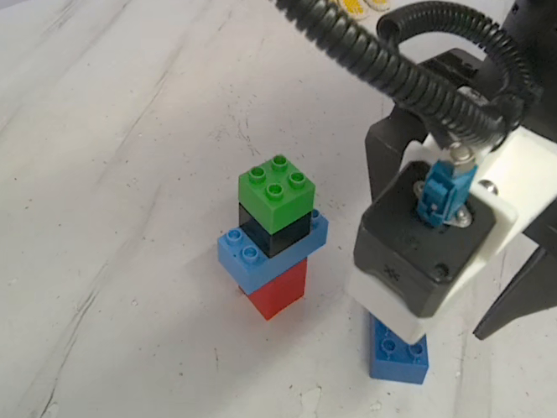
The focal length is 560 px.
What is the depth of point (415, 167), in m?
0.196
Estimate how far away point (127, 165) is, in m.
0.466
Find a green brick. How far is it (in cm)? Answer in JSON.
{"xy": [272, 188], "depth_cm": 31.3}
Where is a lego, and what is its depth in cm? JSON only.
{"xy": [400, 363], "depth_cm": 34.0}
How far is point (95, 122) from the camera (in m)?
0.503
